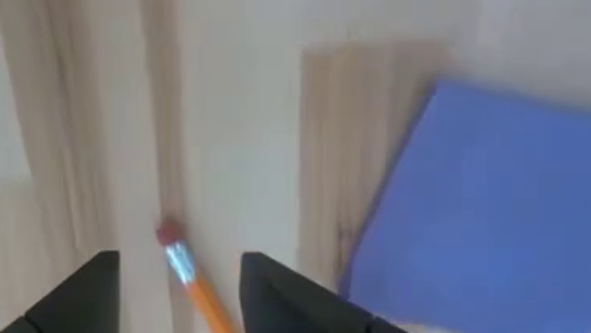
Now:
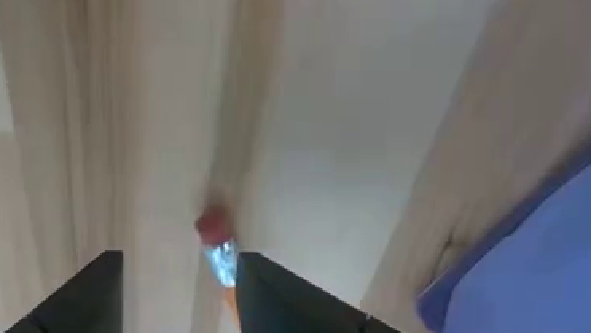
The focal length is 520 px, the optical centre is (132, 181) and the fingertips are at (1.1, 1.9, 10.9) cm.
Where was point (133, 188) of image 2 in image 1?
[110, 207]
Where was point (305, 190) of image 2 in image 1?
[226, 195]
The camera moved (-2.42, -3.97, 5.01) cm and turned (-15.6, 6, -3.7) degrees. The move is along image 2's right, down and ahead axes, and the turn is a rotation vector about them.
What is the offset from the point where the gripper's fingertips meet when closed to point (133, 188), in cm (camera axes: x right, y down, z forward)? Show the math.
In image 1: (110, 207)
Lens distortion: small
Without the rotation = (110, 207) rotated by (15.6, -6, 3.7) degrees = (56, 60)
Shift in y = 60 - 188 = -128 px
Pixels from centre = 60 - 181 = -121 px
Depth = (focal length · move down - pixels from centre · move ahead) / shift = (520 · (-3.97) - (-121) · 5.01) / (-128) = (-2064.4 - (-606.21)) / (-128) = -1458.19 / (-128) = 11.4 cm
Right of the camera = (x - centre x) · depth / focal length = (133 - 132) · 11.4 / 520 = 0.0 cm
Down from the camera = (y - centre y) · depth / focal length = (188 - 181) · 11.4 / 520 = 0.2 cm
Offset = (right, down, depth) - fingertips = (0.0, 0.2, 11.4) - (1.1, 1.9, 10.9) = (-1.1, -1.7, 0.5) cm
Between the fingers? maybe
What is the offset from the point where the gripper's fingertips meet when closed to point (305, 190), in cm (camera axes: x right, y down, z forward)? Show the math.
In image 1: (226, 195)
Lens distortion: small
Without the rotation = (226, 195) rotated by (15.6, -6, 3.7) degrees = (176, 56)
Shift in y = 56 - 190 = -134 px
Pixels from centre = 56 - 181 = -125 px
Depth = (focal length · move down - pixels from centre · move ahead) / shift = (520 · (-3.97) - (-125) · 5.01) / (-134) = (-2064.4 - (-626.25)) / (-134) = -1438.15 / (-134) = 10.7 cm
Right of the camera = (x - centre x) · depth / focal length = (305 - 132) · 10.7 / 520 = 3.6 cm
Down from the camera = (y - centre y) · depth / focal length = (190 - 181) · 10.7 / 520 = 0.2 cm
Offset = (right, down, depth) - fingertips = (3.6, 0.2, 10.7) - (1.1, 1.9, 10.9) = (2.5, -1.7, -0.2) cm
Between the fingers? maybe
